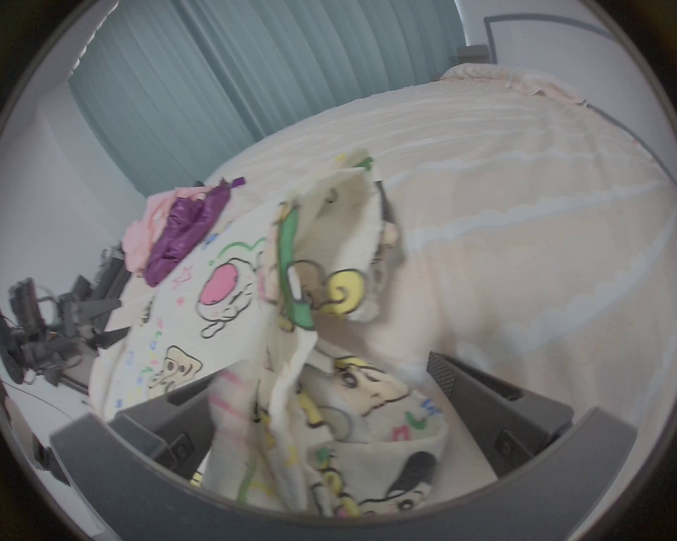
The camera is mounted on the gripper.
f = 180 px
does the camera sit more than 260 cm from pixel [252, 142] no
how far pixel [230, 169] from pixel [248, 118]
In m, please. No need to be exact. roughly 0.87 m
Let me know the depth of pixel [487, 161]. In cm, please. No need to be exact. 13 cm from the camera.
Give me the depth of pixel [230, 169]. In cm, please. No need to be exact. About 64 cm.
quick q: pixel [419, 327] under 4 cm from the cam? no
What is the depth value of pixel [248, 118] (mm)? The depth is 1039 mm.
